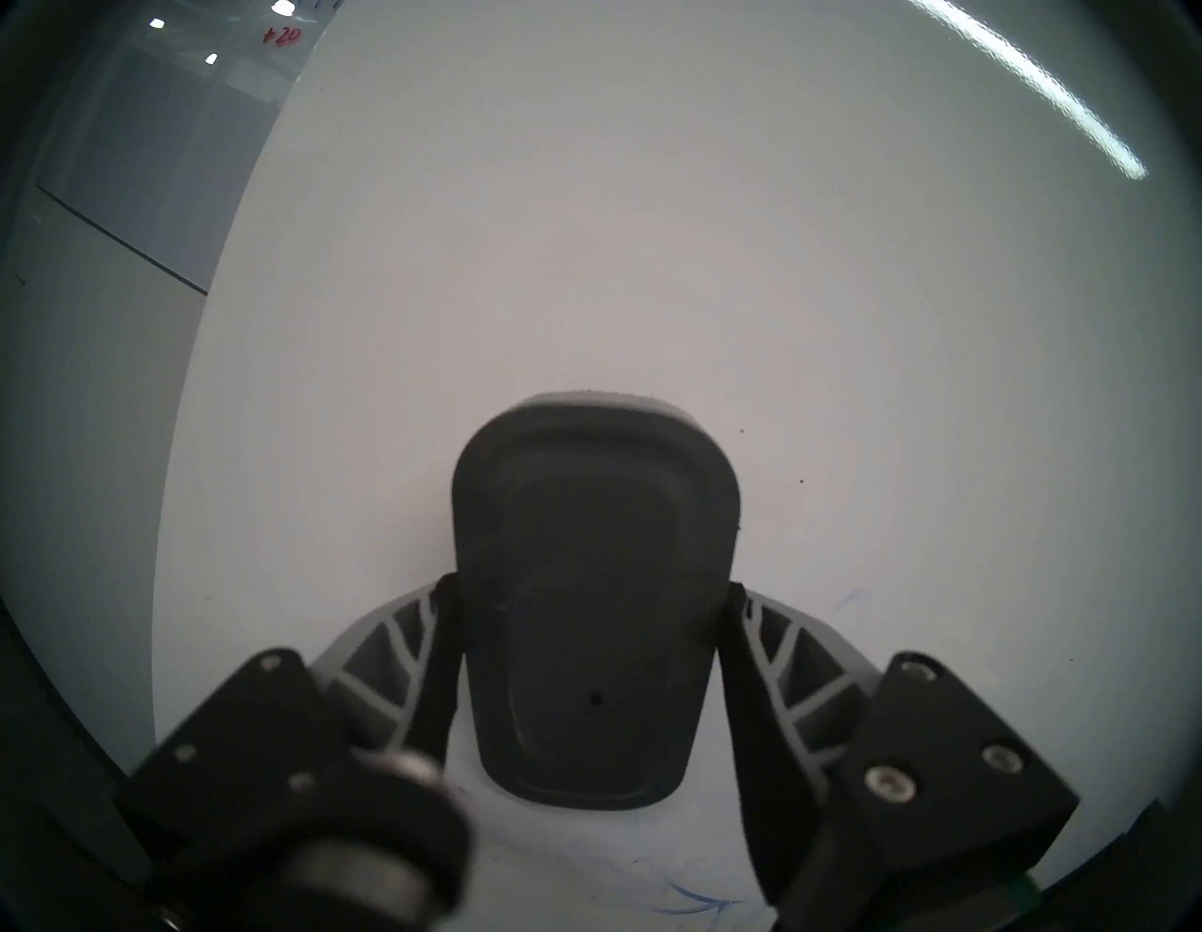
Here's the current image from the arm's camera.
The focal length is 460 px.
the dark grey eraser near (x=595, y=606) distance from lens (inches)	3.8
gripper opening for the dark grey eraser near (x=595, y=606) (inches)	2.3
